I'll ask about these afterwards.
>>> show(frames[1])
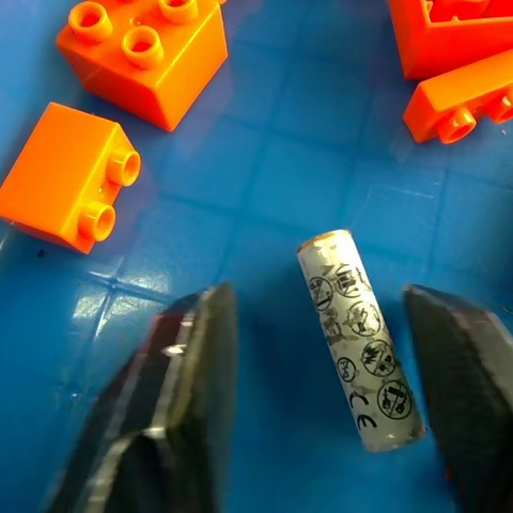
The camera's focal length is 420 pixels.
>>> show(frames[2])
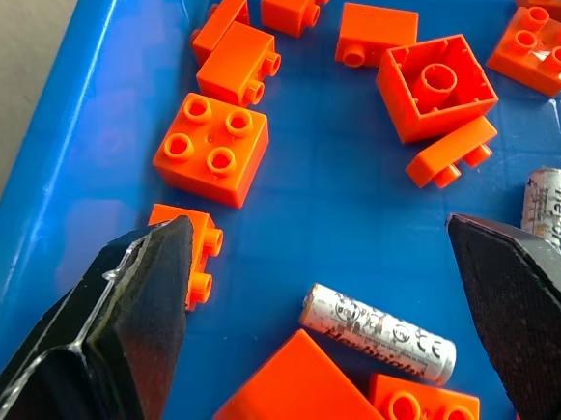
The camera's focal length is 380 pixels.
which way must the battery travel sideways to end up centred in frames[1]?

Left

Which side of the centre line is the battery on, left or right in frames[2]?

Right

